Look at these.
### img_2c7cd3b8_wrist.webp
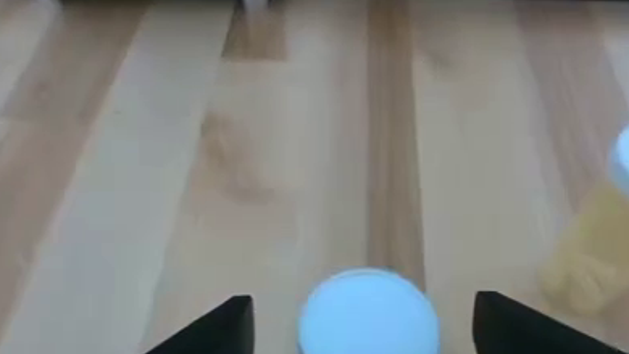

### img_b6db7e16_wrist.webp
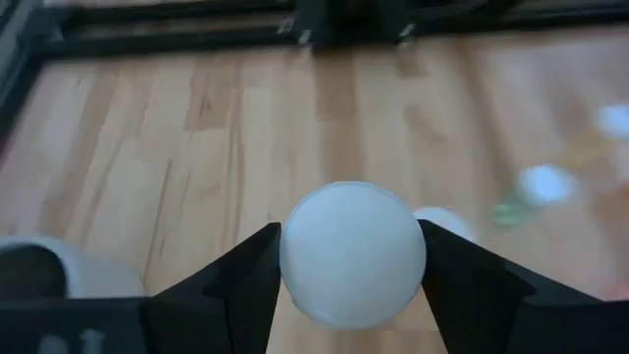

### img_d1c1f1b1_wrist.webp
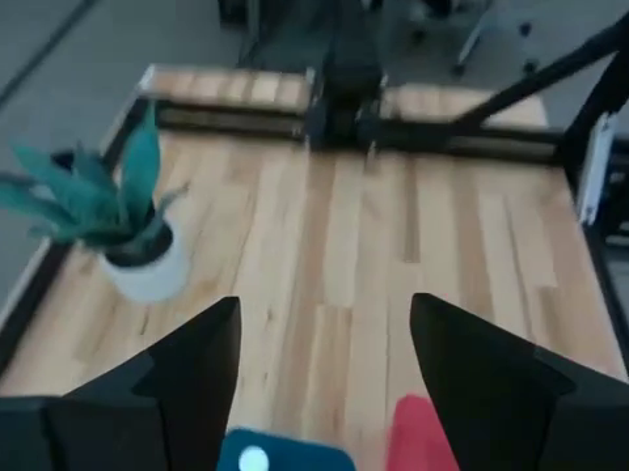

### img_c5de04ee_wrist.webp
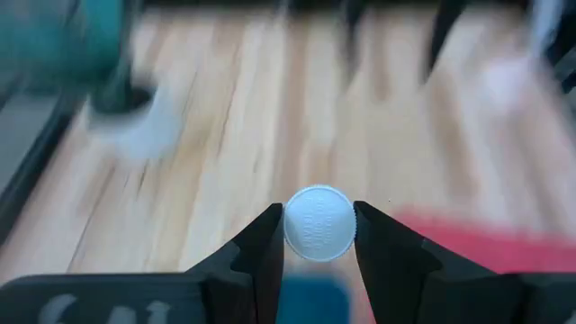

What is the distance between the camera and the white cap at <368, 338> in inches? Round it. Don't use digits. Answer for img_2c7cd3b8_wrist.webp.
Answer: Four inches
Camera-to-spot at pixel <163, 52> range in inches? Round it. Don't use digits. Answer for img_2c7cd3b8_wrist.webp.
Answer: Ten inches
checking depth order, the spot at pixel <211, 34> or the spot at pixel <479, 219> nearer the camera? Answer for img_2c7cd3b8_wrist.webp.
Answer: The spot at pixel <479, 219>
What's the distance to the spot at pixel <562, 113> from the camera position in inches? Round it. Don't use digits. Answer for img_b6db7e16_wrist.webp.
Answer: Twelve inches
